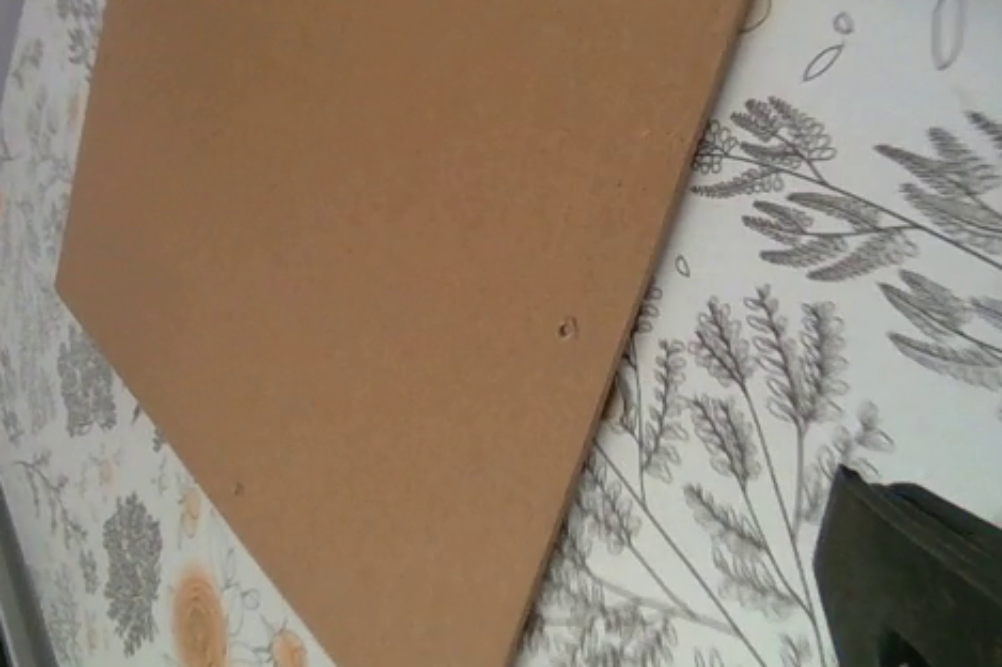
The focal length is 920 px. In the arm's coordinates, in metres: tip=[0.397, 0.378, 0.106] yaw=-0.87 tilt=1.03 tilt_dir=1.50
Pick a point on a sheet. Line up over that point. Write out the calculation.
Sheet: at (960, 300)
Going straight down, the gripper lands at: (817, 507)
Offset right in the image ≈ 0.025 m
Offset up in the image ≈ 0.031 m
Image right, in the arm's axes = (cos(yaw), sin(yaw)) = (cos(-0.87), sin(-0.87)) = (0.645, -0.764)
Image up, in the arm's axes = (-sin(yaw), cos(yaw)) = (0.764, 0.645)
Move = offset right × image right + offset up × image up = 0.025 × (0.645, -0.764) + 0.031 × (0.764, 0.645) = (0.040, 0.001) m
New position = tip + move = (0.397, 0.378) + (0.040, 0.001) = (0.437, 0.379) m
Distance to move = √(0.040² + 0.001²) = 0.040 m
Lined up before moving (within 0.02 m)? 0.040 ≥ 0.02, so no
